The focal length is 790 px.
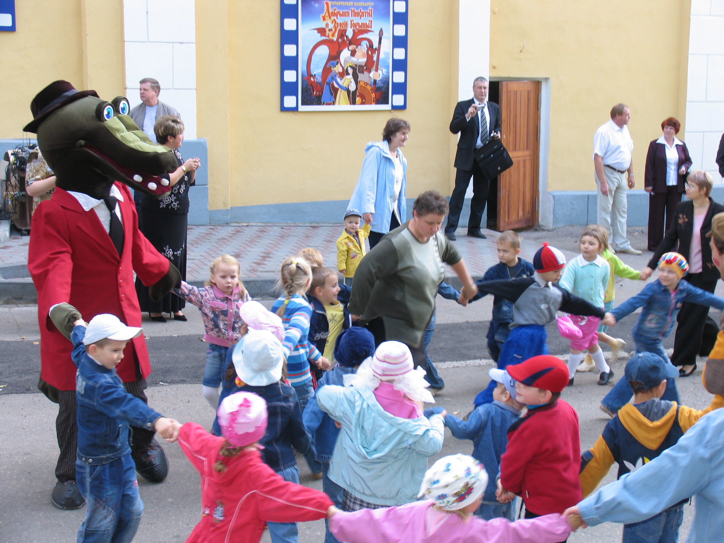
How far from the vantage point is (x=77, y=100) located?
406cm

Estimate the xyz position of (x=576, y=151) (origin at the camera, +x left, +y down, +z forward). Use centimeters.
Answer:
(-344, -192, 1262)

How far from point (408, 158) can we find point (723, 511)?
33.5 feet

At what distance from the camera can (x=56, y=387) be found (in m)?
4.02

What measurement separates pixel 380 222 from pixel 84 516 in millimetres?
4347

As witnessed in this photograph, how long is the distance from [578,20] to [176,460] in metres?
10.2

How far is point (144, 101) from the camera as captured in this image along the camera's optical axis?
8.76 metres

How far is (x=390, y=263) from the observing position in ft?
14.6

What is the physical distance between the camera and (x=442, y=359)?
6609 millimetres

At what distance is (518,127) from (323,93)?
3.11 meters

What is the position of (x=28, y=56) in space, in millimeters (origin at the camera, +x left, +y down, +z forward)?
(4516, -2907, 10648)

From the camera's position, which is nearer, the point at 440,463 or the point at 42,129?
the point at 440,463

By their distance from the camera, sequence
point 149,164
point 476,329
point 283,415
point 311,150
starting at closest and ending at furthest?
point 283,415 → point 149,164 → point 476,329 → point 311,150

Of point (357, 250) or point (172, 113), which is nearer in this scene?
point (357, 250)

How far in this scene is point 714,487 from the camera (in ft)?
7.63

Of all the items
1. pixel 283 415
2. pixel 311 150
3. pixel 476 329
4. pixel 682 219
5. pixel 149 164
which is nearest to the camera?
pixel 283 415

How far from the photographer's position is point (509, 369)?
326 centimetres

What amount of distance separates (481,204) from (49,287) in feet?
27.6

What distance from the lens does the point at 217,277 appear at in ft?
15.9

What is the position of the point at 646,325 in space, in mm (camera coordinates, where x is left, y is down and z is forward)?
(-1865, 357, 5160)

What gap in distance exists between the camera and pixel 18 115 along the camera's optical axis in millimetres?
10727

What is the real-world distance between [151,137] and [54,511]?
17.3ft

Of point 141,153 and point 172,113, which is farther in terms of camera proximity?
point 172,113
